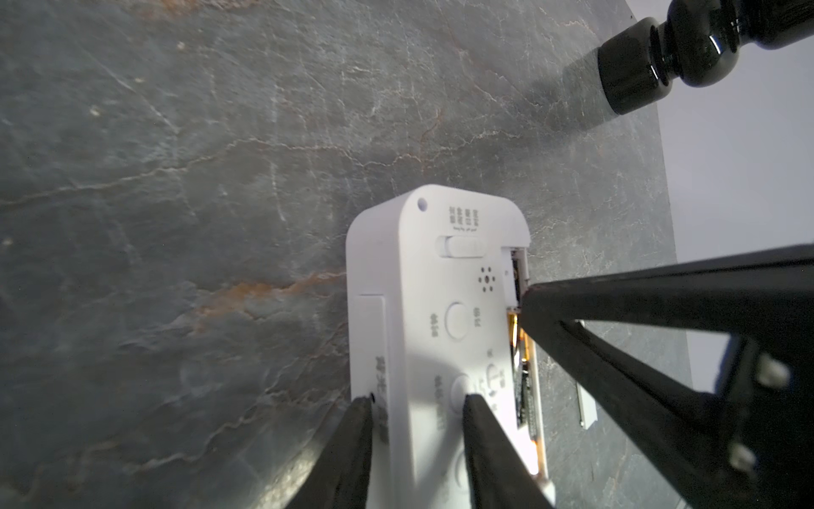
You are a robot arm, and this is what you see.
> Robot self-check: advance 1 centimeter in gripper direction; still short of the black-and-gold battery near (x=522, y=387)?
Yes
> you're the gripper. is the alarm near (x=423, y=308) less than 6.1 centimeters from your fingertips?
Yes
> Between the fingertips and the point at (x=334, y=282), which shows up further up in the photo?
The point at (x=334, y=282)
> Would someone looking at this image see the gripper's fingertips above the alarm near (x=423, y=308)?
No
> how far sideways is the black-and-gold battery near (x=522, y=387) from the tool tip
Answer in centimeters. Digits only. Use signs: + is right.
+4.7
